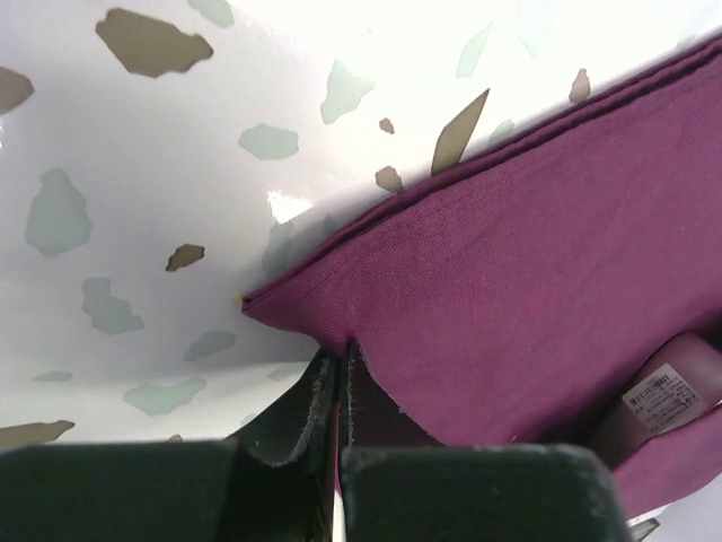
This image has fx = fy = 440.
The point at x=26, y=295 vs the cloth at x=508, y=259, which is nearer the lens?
point at x=26, y=295

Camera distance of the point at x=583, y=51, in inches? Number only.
5.0

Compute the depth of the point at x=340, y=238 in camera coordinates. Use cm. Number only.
12.5

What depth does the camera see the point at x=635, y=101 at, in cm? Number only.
14.1

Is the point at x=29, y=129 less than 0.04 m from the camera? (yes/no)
No.

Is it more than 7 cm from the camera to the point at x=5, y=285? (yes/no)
Yes.

